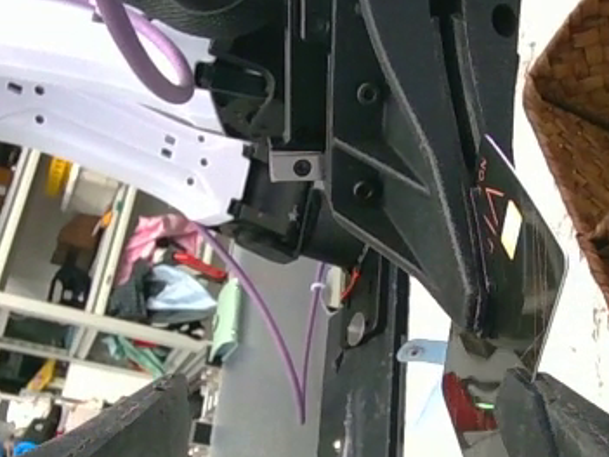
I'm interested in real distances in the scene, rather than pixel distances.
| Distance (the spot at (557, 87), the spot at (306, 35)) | 0.17 m |
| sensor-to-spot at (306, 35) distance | 0.21 m |
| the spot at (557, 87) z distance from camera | 0.32 m |
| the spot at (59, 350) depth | 2.36 m |
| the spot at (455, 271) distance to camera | 0.16 m |
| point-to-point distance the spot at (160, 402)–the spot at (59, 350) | 2.40 m |
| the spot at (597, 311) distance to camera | 0.33 m |
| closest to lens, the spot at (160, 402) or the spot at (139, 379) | the spot at (160, 402) |
